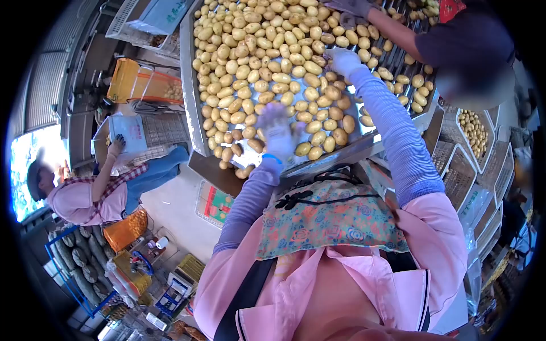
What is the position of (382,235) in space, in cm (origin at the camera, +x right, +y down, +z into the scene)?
(14.6, 9.2, 20.2)

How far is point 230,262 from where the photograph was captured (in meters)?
0.23

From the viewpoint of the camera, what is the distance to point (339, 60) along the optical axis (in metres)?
0.36

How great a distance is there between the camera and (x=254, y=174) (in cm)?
45.3

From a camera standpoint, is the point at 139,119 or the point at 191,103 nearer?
the point at 191,103

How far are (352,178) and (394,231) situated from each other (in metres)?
0.25

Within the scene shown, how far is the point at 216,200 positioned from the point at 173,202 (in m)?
1.16

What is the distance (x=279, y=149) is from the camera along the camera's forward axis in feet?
1.51

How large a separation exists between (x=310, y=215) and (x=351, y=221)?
0.07 metres

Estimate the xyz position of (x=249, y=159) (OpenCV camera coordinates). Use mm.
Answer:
(-99, -37, 596)

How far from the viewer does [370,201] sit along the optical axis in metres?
0.27

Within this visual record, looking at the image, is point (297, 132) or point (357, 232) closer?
point (357, 232)

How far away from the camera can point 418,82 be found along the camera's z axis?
1.244 ft

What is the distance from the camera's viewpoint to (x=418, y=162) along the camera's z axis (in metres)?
0.22

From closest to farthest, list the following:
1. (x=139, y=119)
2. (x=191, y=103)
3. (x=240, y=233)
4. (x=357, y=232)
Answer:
(x=357, y=232) < (x=240, y=233) < (x=191, y=103) < (x=139, y=119)

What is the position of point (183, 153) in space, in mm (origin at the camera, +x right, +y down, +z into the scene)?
(-954, -174, 1555)

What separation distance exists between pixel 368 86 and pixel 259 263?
401 mm

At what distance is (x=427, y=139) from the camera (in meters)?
0.67

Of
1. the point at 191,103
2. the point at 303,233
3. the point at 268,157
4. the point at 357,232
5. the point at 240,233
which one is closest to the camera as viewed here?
the point at 357,232

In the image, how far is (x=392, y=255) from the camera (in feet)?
0.55

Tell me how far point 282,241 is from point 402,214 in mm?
193

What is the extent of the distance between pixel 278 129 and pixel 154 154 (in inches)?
60.47
